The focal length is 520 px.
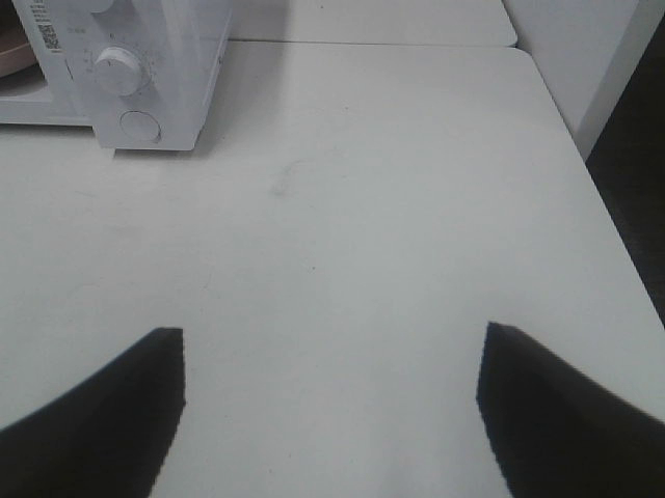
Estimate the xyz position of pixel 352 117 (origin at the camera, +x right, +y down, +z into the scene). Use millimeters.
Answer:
(23, -126, 590)

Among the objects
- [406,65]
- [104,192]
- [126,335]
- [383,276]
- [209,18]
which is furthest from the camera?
[406,65]

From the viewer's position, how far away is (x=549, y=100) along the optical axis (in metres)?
0.63

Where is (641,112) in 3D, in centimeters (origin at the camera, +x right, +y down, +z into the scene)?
(105.0, -39.5, 178.0)

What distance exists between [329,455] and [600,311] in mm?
250

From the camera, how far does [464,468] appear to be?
1.126 ft

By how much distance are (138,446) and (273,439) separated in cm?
27.9

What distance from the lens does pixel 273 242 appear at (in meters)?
0.47

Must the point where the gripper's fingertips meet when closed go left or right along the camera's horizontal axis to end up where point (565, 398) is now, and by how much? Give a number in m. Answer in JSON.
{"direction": "right", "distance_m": 0.038}

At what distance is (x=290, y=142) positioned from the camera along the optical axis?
1.832ft

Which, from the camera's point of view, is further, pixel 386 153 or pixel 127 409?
pixel 386 153

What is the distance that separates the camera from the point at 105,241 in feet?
1.52

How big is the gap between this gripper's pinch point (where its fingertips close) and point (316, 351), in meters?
0.28

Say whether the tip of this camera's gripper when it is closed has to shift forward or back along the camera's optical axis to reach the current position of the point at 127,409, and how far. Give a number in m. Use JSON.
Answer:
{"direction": "back", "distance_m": 0.032}

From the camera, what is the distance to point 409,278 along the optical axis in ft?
1.46

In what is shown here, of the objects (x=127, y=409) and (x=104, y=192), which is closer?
(x=127, y=409)

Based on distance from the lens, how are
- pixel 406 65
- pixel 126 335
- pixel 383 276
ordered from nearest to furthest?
1. pixel 126 335
2. pixel 383 276
3. pixel 406 65

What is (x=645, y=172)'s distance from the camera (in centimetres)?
157.4

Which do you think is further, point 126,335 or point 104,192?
point 104,192

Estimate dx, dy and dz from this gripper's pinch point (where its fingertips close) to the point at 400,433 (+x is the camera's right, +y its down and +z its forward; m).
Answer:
(0.046, 0.109, 0.237)

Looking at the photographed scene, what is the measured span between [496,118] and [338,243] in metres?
0.27

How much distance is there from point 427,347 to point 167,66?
1.046 feet

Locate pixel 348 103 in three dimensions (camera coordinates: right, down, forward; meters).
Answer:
(0.019, -0.147, 0.609)

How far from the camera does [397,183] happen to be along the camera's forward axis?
52.2 centimetres

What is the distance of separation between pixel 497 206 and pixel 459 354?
17.1 centimetres

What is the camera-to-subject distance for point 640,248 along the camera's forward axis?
4.498 feet

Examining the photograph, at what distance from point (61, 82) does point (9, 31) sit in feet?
0.54
